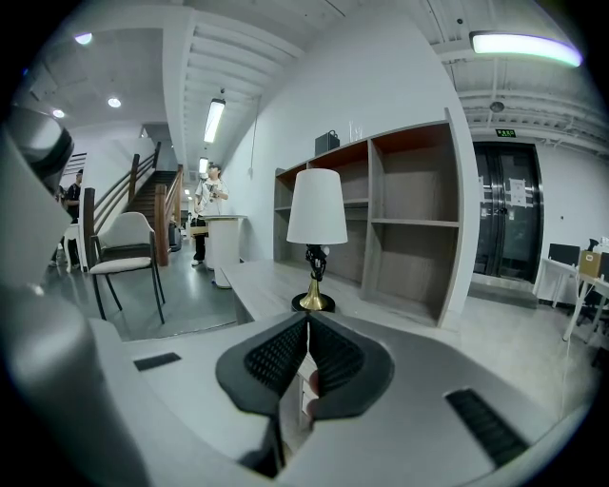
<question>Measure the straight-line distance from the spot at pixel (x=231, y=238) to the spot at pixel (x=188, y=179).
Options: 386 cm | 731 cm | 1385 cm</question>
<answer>386 cm</answer>
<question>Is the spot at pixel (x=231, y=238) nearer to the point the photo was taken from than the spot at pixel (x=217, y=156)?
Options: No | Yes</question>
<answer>Yes</answer>
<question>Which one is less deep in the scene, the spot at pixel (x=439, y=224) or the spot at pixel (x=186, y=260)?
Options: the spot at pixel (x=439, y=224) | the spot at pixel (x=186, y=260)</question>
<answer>the spot at pixel (x=439, y=224)</answer>
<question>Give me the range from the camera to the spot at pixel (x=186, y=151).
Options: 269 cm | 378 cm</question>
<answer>269 cm</answer>
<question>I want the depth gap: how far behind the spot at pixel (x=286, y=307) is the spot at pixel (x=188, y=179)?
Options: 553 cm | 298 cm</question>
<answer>298 cm</answer>
